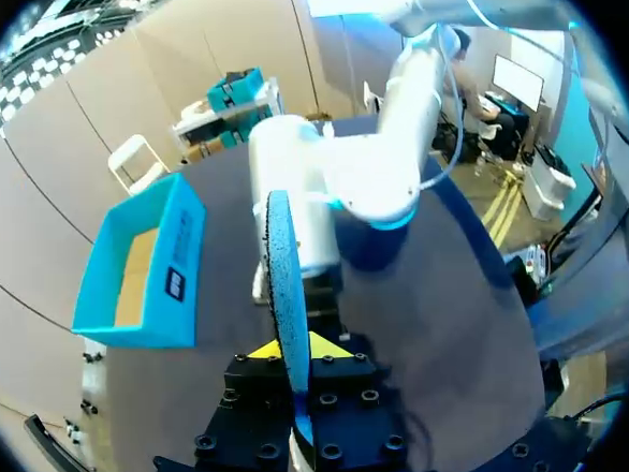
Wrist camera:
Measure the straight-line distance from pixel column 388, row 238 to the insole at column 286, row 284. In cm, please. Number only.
39.0

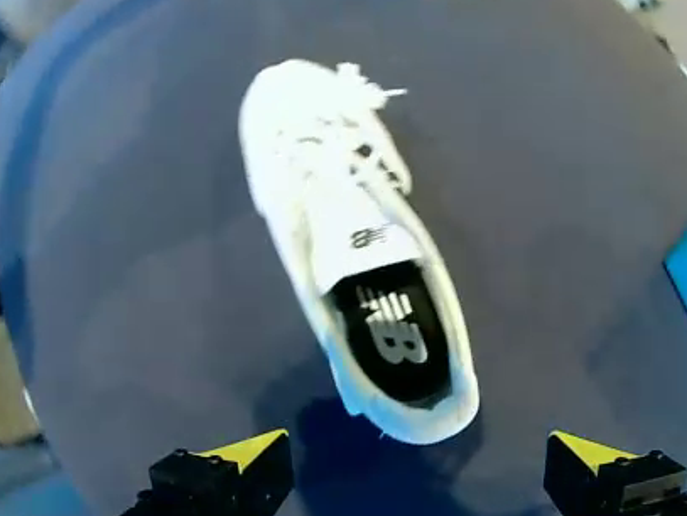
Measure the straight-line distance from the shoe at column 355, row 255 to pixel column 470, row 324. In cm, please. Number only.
13.7

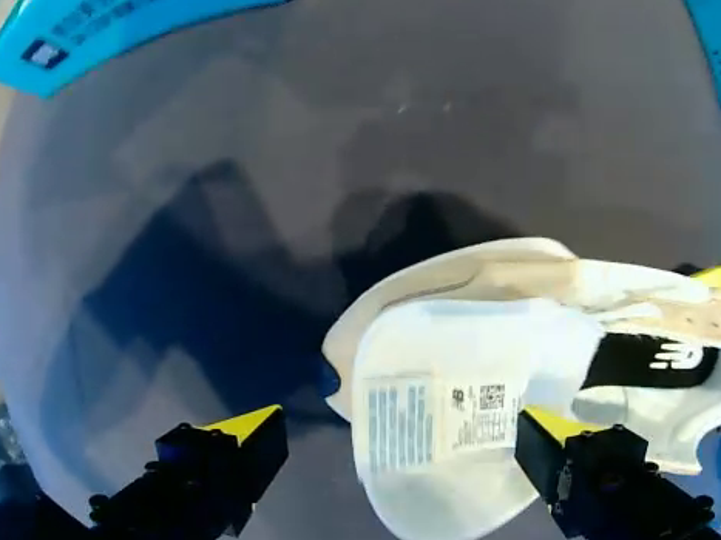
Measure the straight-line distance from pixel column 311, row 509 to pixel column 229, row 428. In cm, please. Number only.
18.4

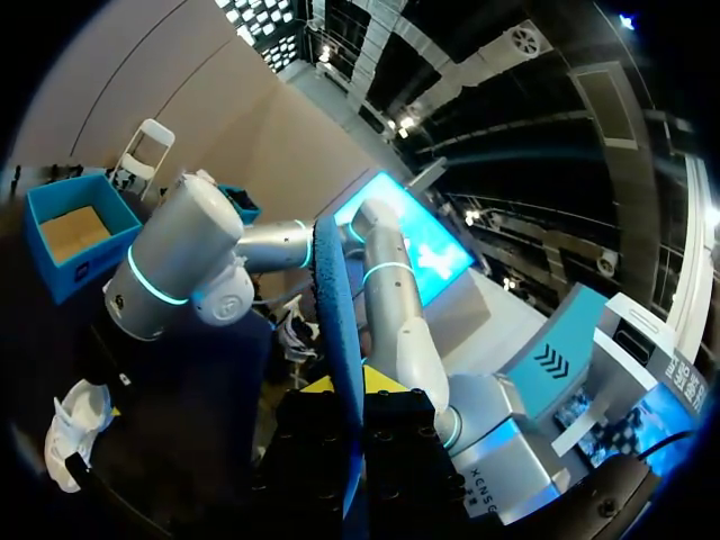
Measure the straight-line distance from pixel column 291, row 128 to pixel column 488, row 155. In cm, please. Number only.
559.4

